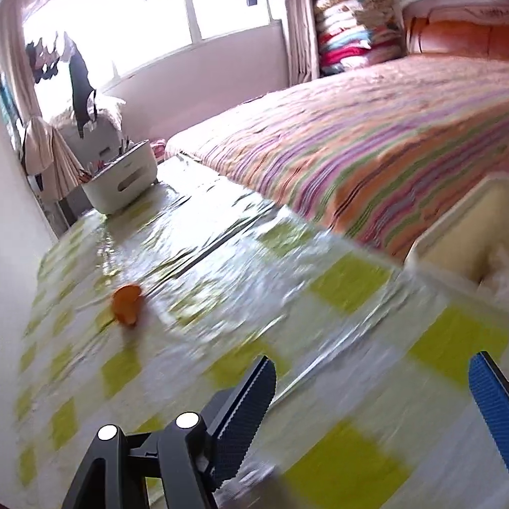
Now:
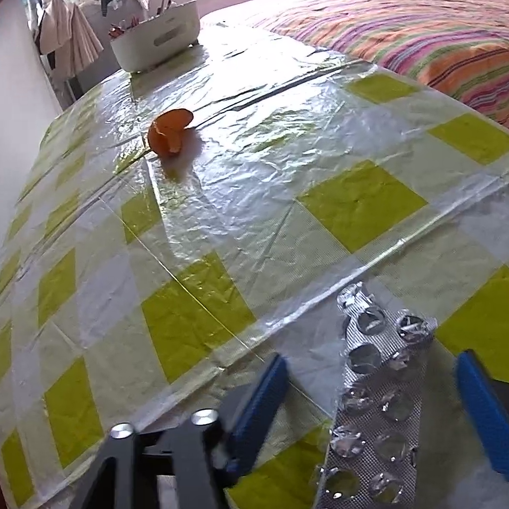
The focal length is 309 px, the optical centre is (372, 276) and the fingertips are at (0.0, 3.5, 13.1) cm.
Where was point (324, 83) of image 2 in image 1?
[237, 243]
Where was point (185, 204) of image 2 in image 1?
[141, 372]
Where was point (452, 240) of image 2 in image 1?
[304, 401]
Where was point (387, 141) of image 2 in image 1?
[272, 307]
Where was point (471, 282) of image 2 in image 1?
[313, 437]
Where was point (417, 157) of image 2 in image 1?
[291, 321]
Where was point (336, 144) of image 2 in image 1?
[236, 315]
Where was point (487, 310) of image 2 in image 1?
[323, 459]
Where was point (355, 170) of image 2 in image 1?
[245, 341]
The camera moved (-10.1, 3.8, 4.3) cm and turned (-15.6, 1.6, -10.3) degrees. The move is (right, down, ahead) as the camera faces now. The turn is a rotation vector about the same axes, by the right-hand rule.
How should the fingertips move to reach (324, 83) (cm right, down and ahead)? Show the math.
Match in image 1: (237, 243)
Lens distortion: large, but it has little effect on this depth
With the camera's turn undone = (237, 243) rotated by (15.6, -1.6, 10.3) degrees = (232, 125)
Parallax in x = 232 - 324 = -92 px
Pixels from centre = 232 - 372 = -140 px
Depth = (focal length × move right - pixels from centre × move ahead) / parallax = (309 × (-10.1) - (-140) × 4.3) / (-92) = (-3120.9 - (-602)) / (-92) = -2518.9 / (-92) = 27.4 cm
Right of the camera ≈ -5.0 cm
Down from the camera ≈ -20.1 cm
Offset = (right, down, depth) - fingertips = (-5.0, -20.1, 27.4) - (0.0, 3.5, 13.1) = (-5.0, -23.6, 14.3) cm
Between the fingers? no
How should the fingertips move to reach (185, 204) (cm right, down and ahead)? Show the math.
Match in image 1: (141, 372)
Lens distortion: too large to triangulate
Depth by eye ≈ 17.7 cm
Right of the camera ≈ -12.6 cm
Down from the camera ≈ -4.9 cm
Offset = (right, down, depth) - fingertips = (-12.6, -4.9, 17.7) - (0.0, 3.5, 13.1) = (-12.6, -8.4, 4.6) cm
Between the fingers? no
